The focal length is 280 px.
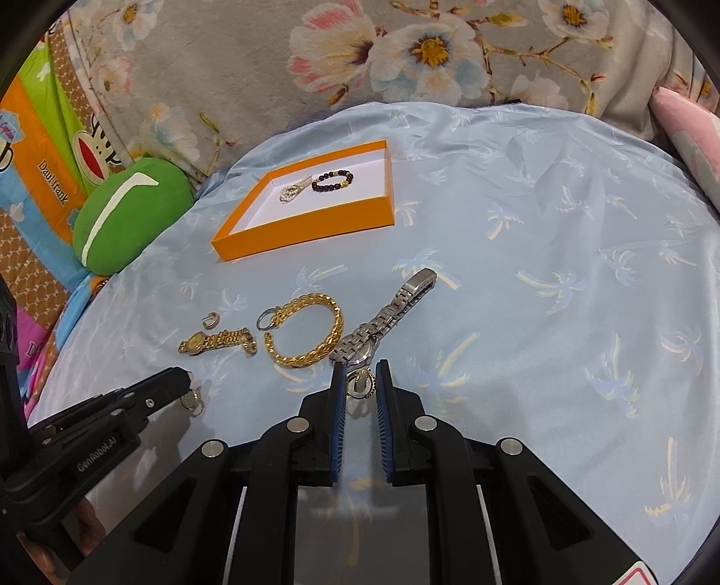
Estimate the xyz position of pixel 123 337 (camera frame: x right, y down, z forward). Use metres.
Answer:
(-0.311, 0.045, 0.263)

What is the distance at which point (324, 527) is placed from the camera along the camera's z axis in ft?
0.328

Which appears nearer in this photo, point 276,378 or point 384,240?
point 276,378

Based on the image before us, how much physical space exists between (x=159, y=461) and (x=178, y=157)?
0.685 m

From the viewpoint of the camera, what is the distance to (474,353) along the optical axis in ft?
0.478

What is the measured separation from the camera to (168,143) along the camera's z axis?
471 mm

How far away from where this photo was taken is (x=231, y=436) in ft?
0.478

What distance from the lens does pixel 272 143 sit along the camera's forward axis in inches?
18.19

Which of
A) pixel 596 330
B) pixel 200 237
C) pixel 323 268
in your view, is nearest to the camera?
pixel 596 330

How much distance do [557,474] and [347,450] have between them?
0.106 meters

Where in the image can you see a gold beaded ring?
(362, 383)

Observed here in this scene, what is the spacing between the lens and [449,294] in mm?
182

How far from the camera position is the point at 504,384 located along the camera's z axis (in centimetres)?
12.8

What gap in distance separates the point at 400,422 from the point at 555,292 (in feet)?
0.478

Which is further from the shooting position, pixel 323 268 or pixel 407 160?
pixel 407 160

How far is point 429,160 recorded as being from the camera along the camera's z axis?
346 mm

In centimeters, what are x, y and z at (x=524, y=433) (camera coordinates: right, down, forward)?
(7.9, 6.3, 10.7)

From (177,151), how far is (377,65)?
19.67 inches
